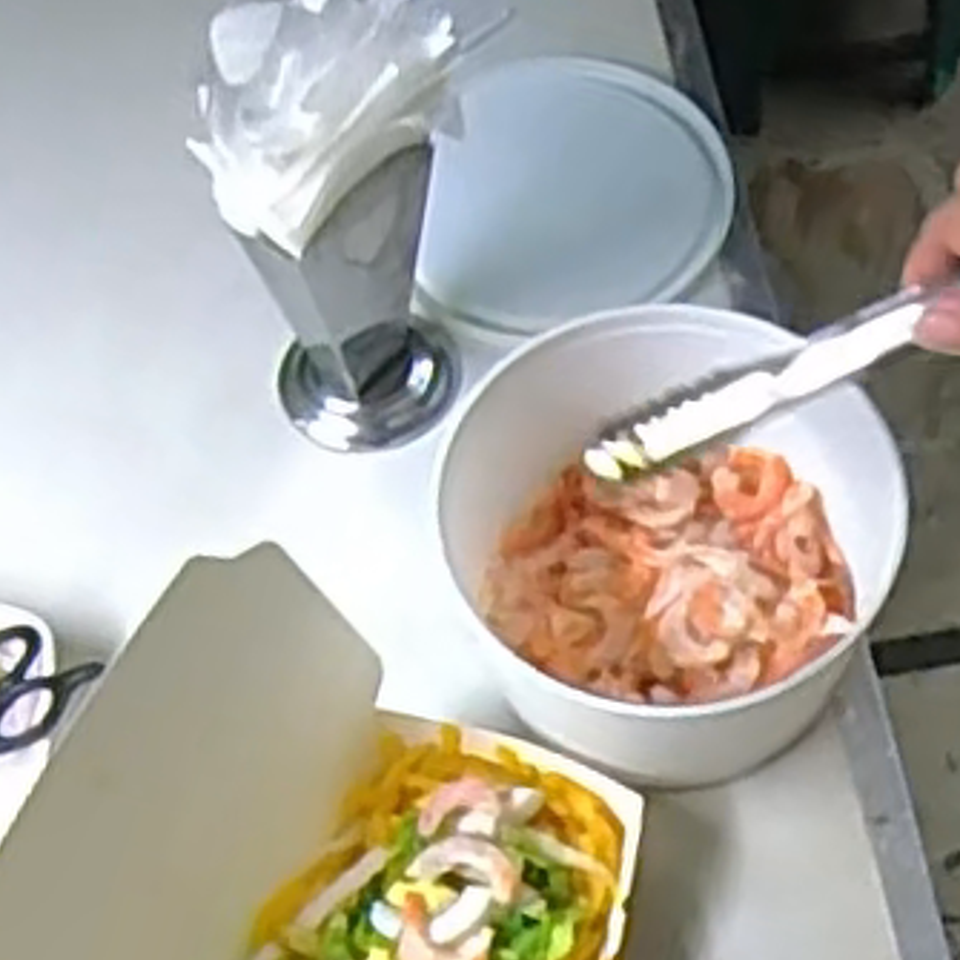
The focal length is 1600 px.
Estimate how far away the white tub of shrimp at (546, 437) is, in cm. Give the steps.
Edges: (670, 302), (670, 787)
True span: about 18.2 cm
Apparent span = 787 - 302 = 485 px
Depth = focal length * true span / apparent span = 1600 * 18.2 / 485 = 60.0 cm
